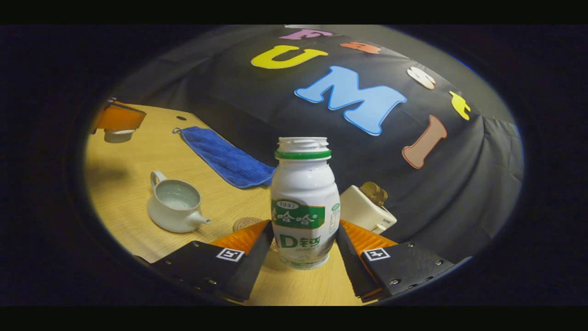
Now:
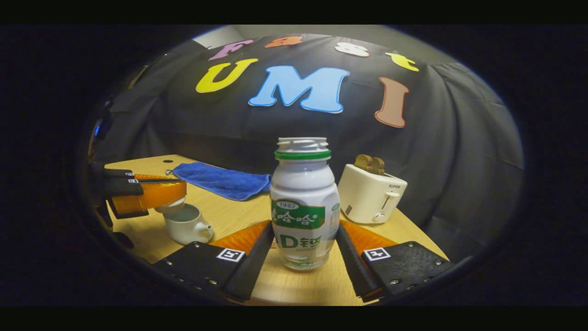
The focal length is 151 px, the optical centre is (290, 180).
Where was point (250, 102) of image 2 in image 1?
[296, 91]
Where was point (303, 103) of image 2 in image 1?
[347, 113]
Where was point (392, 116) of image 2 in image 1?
[417, 156]
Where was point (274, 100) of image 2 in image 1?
[320, 99]
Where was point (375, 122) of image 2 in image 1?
[399, 156]
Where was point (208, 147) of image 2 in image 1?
[230, 117]
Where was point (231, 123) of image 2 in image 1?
[264, 102]
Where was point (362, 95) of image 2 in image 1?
[404, 126]
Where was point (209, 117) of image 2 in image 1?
[245, 88]
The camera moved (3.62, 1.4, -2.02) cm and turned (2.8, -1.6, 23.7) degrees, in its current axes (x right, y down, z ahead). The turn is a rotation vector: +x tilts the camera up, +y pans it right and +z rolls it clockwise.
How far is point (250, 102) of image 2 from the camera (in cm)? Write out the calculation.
Match in image 1: (296, 91)
Lens distortion: too large to triangulate
Estimated depth ≈ 53.5 cm
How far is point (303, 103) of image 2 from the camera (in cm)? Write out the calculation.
Match in image 1: (347, 113)
Lens distortion: too large to triangulate
Estimated depth ≈ 49.3 cm
